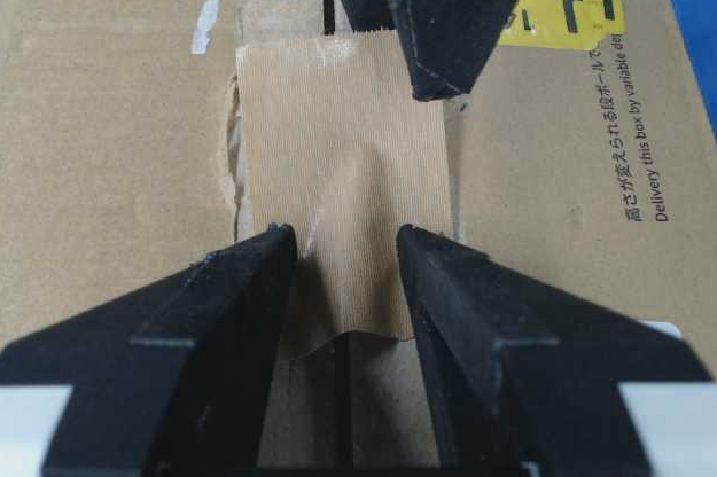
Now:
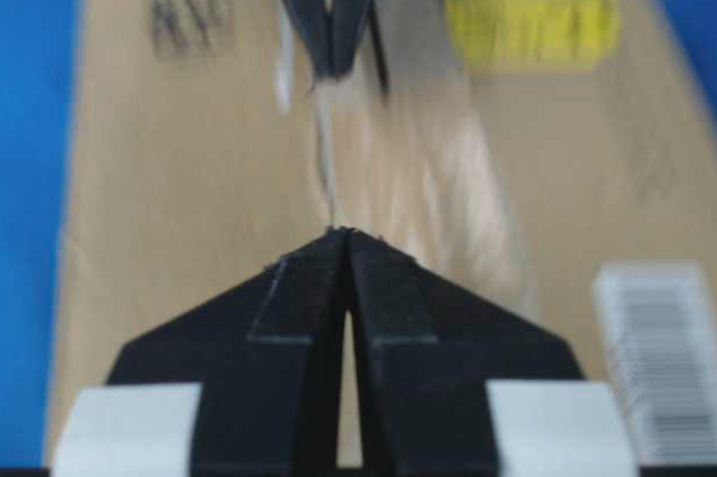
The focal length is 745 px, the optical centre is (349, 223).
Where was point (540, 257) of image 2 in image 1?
hidden
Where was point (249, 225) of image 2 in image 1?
[136, 201]
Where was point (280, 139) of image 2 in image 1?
[189, 95]
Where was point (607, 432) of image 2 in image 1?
on the gripper
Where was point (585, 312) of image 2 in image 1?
hidden
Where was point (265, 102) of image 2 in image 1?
[177, 46]
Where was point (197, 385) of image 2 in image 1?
on the gripper
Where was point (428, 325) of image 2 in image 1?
on the gripper
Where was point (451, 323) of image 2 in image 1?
on the gripper
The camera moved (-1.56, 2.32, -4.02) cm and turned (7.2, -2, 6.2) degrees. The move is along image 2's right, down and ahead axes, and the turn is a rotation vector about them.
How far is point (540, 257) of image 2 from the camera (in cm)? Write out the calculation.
In image 1: hidden, so can't triangulate
Estimated depth ≈ 22.1 cm
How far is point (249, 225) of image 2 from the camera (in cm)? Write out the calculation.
In image 1: (136, 201)
Lens distortion: small
Corrected for the turn = (136, 201) rotated by (-7.2, 2, -6.2) degrees = (167, 316)
Disparity in y = 316 - 225 = 91 px
Pixels from centre = 316 - 223 = 93 px
Depth = (focal length × move down - pixels from centre × move ahead) / disparity = (745 × 2.32 - 93 × (-4.02)) / 91 = (1728.4 - (-373.86)) / 91 = 2102.26 / 91 = 23.1 cm
